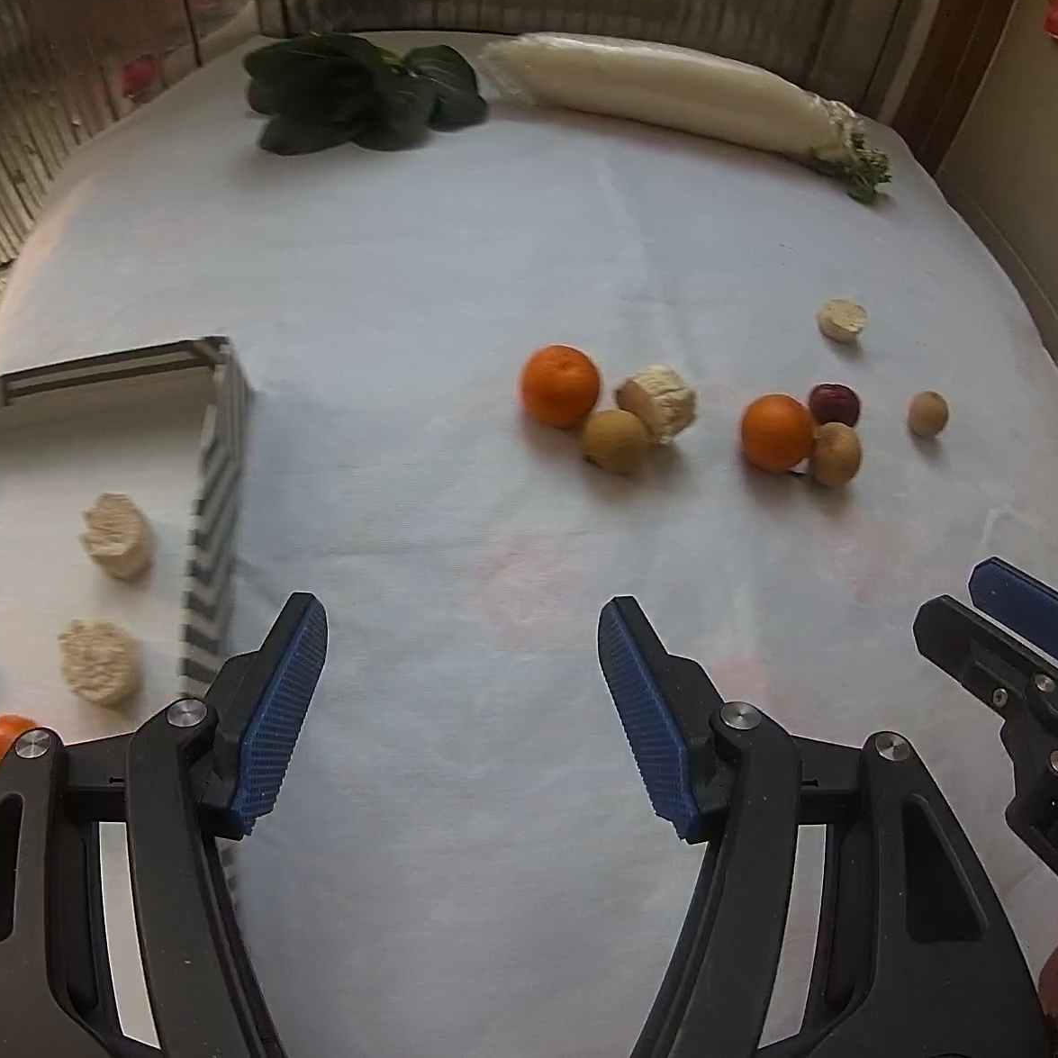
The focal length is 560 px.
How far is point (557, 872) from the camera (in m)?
0.14
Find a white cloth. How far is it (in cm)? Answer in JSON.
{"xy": [465, 877], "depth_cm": 14.3}
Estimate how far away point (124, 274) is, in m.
0.27
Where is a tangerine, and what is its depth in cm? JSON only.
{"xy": [559, 384], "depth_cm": 20.2}
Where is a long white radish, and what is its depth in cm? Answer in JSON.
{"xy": [680, 88], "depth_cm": 30.8}
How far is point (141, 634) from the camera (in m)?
0.18
